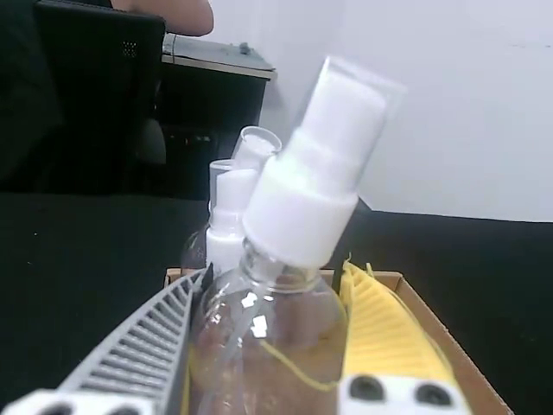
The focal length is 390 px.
Point (227, 24) is at a depth of 1.695 m.
The depth of point (539, 163) is 0.716 m.
From where the picture was taken, point (31, 296) is about 0.265 m away.
The range from the camera to point (303, 42) is 1.533 m.
Measured from the camera, the closer of point (141, 203) and point (25, 305) is point (25, 305).
